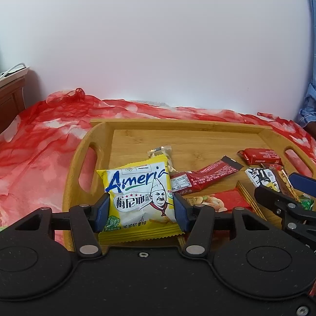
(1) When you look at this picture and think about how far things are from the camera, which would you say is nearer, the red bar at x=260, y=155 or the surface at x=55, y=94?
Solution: red bar at x=260, y=155
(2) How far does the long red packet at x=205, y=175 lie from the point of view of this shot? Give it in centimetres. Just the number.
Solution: 21.0
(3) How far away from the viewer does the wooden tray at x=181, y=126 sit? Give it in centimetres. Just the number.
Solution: 32.2
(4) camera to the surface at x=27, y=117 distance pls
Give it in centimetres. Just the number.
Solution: 37.3
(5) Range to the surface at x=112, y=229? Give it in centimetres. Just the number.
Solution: 13.2
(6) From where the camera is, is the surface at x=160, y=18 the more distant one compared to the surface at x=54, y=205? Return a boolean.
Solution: True
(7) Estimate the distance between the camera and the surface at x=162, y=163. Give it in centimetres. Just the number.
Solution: 17.4
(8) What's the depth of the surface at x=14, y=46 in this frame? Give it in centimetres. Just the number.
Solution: 36.0
